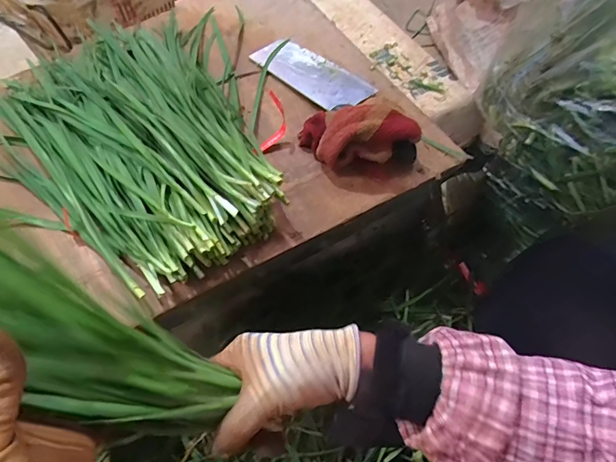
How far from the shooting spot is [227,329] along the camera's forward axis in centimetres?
69.0

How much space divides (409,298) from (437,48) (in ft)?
2.965

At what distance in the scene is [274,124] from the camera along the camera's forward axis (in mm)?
534

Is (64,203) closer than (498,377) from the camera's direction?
No

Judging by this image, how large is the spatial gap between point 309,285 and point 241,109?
329 millimetres

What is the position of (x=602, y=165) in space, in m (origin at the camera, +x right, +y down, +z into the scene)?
(0.394, -0.088, 0.554)

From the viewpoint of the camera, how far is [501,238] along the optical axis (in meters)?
0.733

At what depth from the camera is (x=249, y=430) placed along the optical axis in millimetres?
305

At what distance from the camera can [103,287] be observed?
0.407 m

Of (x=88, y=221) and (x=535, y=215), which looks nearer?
(x=88, y=221)

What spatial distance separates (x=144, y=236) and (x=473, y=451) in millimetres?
336

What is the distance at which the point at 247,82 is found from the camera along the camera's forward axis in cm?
57.0

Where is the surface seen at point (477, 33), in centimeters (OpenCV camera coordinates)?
(53.6, -62.3, 130.5)

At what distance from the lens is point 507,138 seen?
25.98 inches

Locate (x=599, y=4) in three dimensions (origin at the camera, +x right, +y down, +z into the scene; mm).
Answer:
(356, -278, 506)

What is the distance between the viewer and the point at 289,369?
0.309 m

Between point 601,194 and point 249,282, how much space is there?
0.511m

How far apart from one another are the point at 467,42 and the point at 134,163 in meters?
1.182

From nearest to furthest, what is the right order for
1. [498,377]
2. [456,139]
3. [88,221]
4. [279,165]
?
[498,377], [88,221], [279,165], [456,139]

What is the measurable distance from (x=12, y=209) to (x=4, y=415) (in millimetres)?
316

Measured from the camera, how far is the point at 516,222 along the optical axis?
2.297ft

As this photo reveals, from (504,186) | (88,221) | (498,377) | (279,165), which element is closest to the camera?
(498,377)
